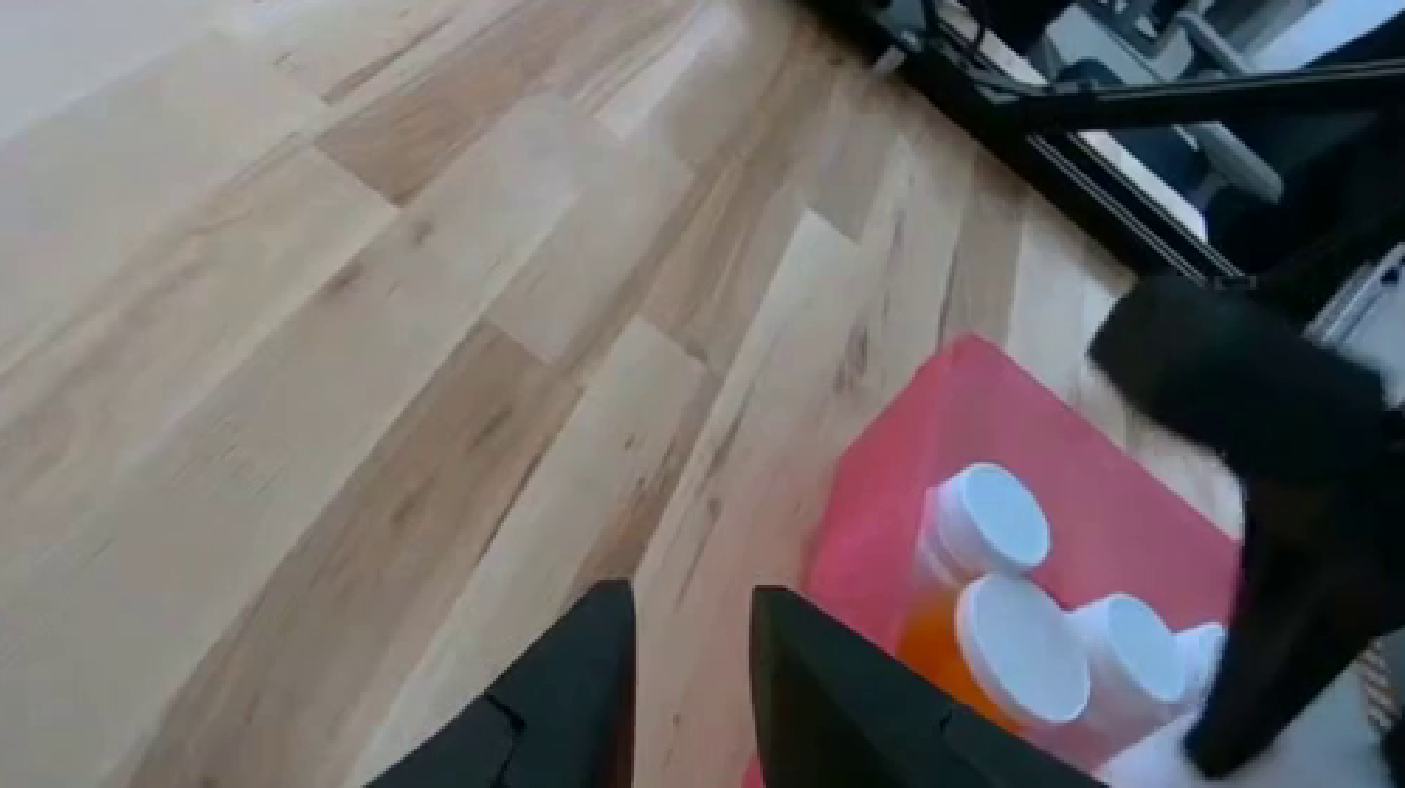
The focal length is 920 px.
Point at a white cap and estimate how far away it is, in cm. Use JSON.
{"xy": [1017, 645], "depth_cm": 25.7}
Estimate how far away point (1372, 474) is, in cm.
18.5
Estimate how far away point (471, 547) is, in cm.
26.7
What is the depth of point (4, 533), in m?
0.209
